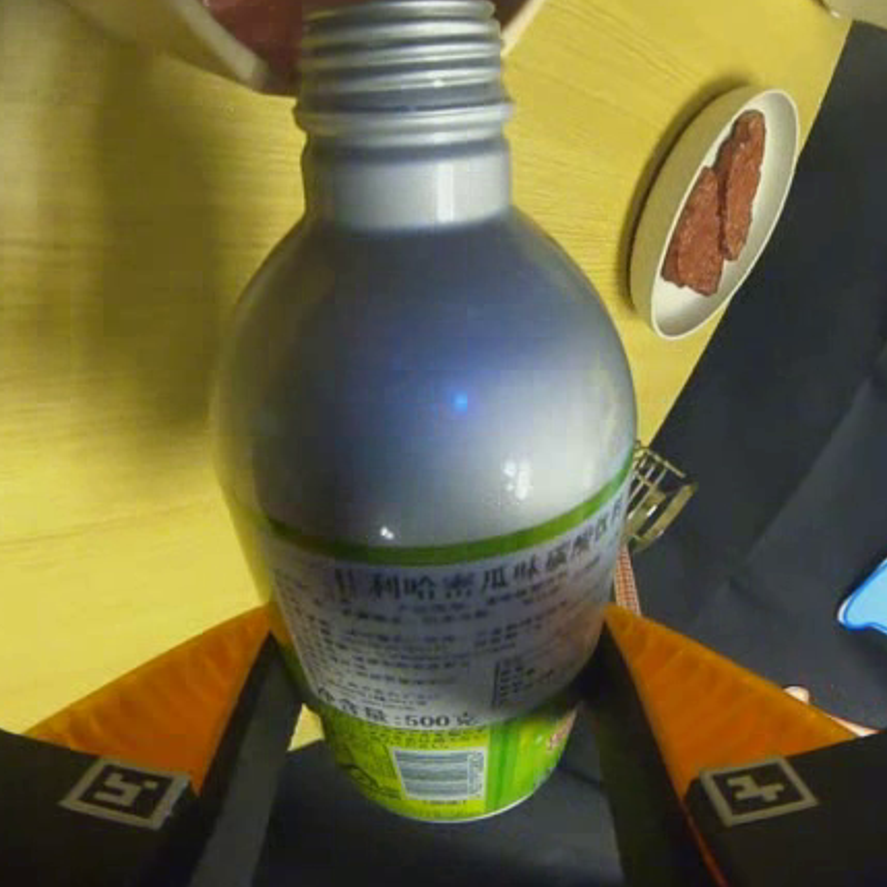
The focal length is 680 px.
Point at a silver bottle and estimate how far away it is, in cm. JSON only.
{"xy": [420, 379], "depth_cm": 7.6}
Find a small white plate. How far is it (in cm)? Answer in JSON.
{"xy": [677, 307], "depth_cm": 46.4}
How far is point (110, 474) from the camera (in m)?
0.240
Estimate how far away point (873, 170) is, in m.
0.591
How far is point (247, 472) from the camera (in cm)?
8.4
